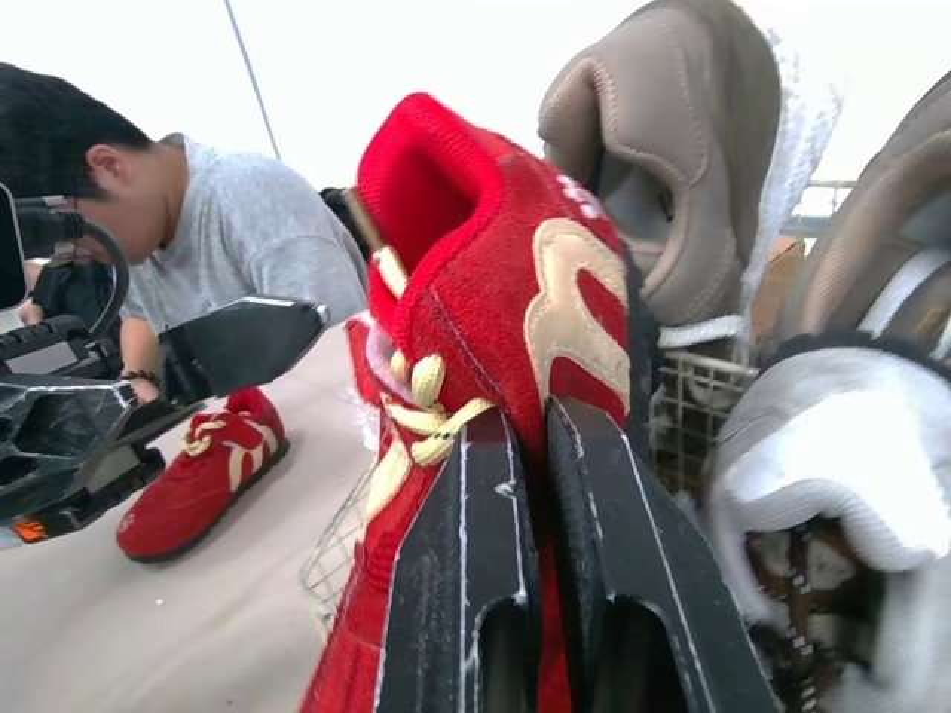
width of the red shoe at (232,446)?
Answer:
5.9 centimeters
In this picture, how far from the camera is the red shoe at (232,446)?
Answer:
45.4 centimeters
